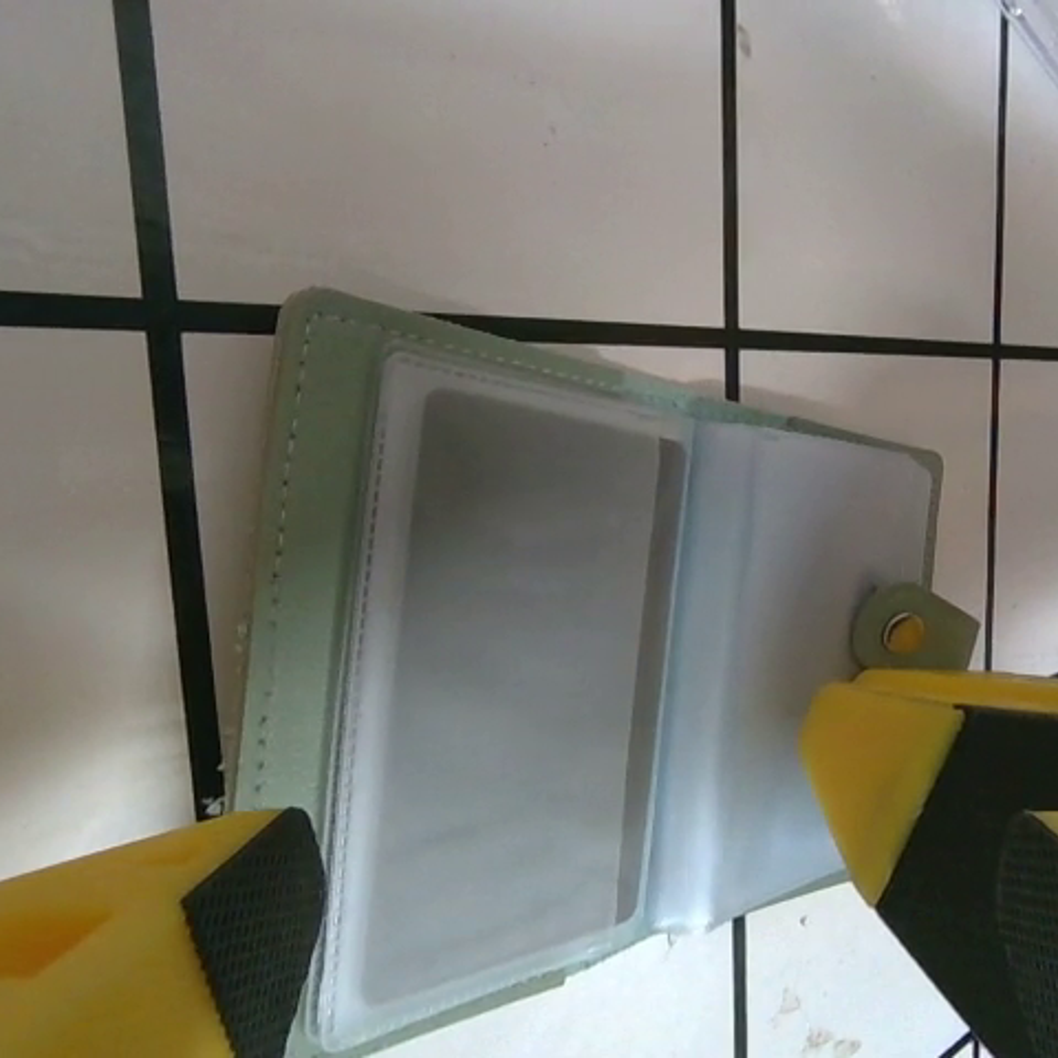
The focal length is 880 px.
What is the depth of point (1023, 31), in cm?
22.5
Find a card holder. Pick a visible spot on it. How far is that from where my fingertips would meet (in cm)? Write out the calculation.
Where the fingertips would meet: at (661, 851), depth: about 9.4 cm
Card holder: at (560, 585), depth: about 13.9 cm
Forward = object depth - fingertip depth = 13.9 - 9.4 = 4.5 cm
Right of the fingertips: about -1.5 cm
Down from the fingertips: about -2.6 cm
Total distance = sqrt(forward^2 + right^2 + down^2) = sqrt(4.5^2 + (-1.5)^2 + (-2.6)^2) = 5.4 cm
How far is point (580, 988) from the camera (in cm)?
16.0
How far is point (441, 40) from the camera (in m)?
0.127
